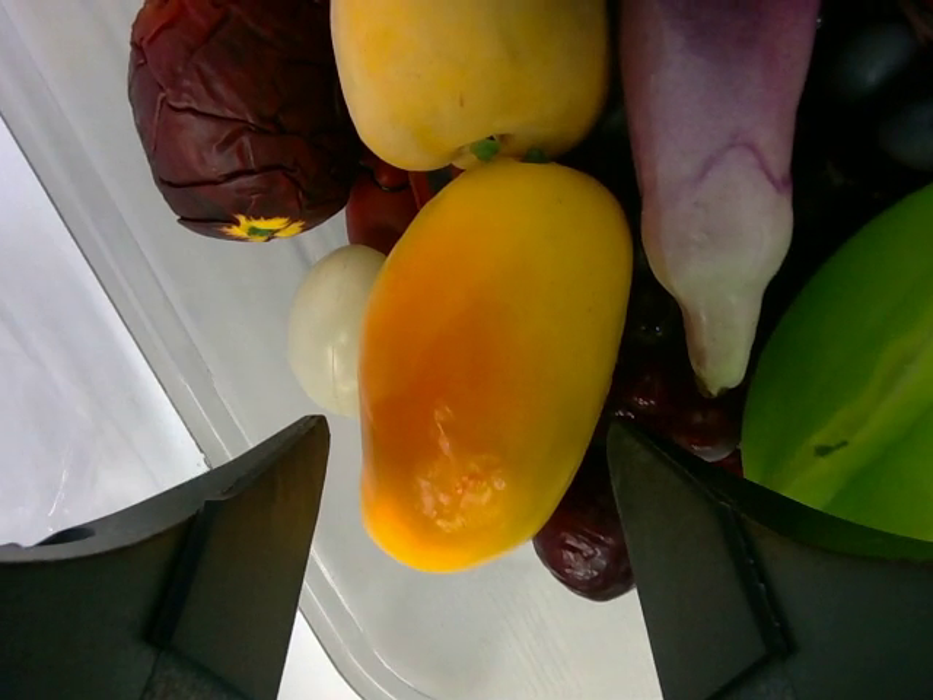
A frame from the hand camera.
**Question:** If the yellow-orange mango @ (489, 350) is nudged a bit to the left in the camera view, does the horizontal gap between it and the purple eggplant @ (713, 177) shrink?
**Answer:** no

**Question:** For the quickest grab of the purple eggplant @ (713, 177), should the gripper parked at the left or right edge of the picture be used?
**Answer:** right

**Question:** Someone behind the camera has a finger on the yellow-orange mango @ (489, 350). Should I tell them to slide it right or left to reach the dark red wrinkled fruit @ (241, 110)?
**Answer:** left

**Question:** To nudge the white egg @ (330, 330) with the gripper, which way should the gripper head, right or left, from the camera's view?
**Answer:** left

